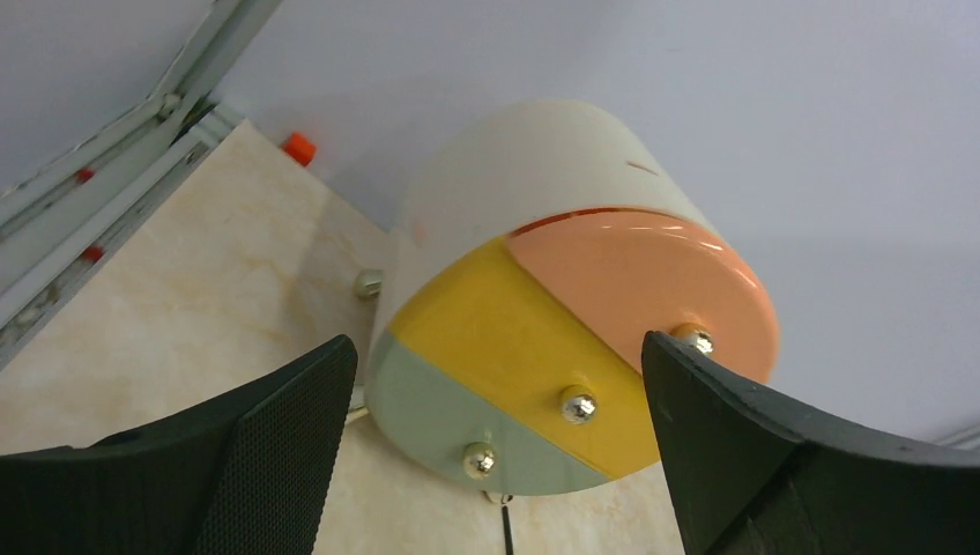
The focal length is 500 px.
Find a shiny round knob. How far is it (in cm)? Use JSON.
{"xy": [477, 456], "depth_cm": 31.7}
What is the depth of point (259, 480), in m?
0.09
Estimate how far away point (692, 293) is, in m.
0.25
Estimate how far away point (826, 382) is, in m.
0.78
